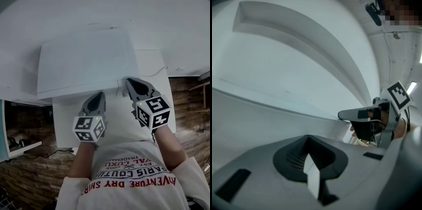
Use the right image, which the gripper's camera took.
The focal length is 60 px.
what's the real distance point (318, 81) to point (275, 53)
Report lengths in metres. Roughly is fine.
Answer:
Around 0.36 m
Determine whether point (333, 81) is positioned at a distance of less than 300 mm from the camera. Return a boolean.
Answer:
False
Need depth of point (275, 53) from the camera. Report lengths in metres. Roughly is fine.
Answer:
Around 0.25 m
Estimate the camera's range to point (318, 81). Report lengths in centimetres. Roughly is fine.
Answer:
Around 47 cm
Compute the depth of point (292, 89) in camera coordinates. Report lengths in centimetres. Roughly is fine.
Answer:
Around 37 cm
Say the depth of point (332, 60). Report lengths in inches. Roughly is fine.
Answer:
Around 20 in
